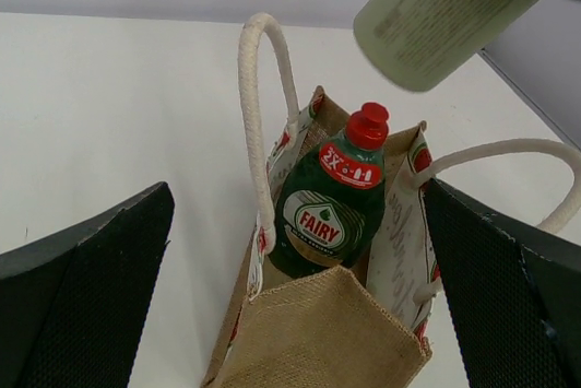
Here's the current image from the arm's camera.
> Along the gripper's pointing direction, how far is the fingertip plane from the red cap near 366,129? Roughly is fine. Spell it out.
twelve centimetres
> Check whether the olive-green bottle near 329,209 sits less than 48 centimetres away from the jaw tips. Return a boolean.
true
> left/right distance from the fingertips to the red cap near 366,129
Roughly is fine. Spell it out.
right by five centimetres
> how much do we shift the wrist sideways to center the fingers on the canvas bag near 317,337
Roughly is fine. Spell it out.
right by one centimetre
